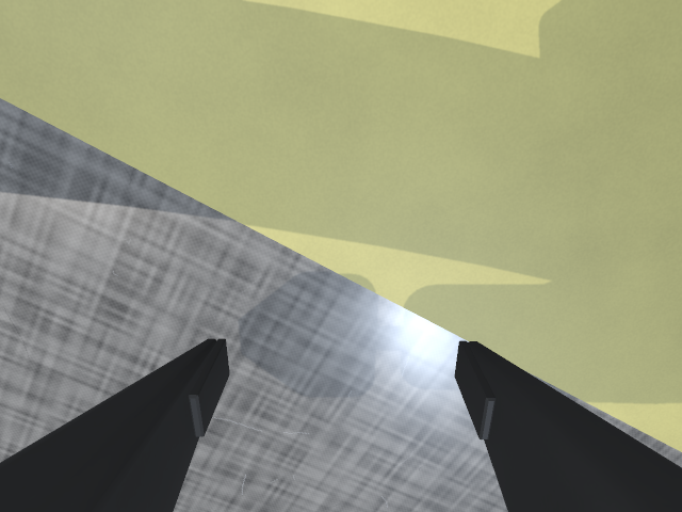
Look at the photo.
Say whether pixel column 662, row 106 is located less than 20 cm from the camera that shot this.
=> Yes.
Give me the depth of pixel column 575, row 230. (Unit: centimeters) A rough figure will do. Digits only.
=> 11
From the camera, how far is pixel column 663, row 315, in centimeters? A rough figure will do. Digits only.
=> 12
Estimate how far from the lens pixel column 157, row 179 is. (Unit: centimeters) A rough figure will do. Digits only.
=> 10
Using depth, how far is pixel column 439, row 272 from pixel column 157, row 179, in centimeters? A rough figure will do. Digits only.
=> 8
Tell me the distance from the viewpoint to pixel column 482, row 222. (Unit: centimeters) A rough figure will do. Digits only.
=> 11
What's the camera depth reading for pixel column 439, row 272, in centimeters? A rough figure will do. Digits only.
=> 11
Need depth of pixel column 333, row 213 from the camera. (Unit: centimeters) A rough figure will do. Digits only.
=> 11
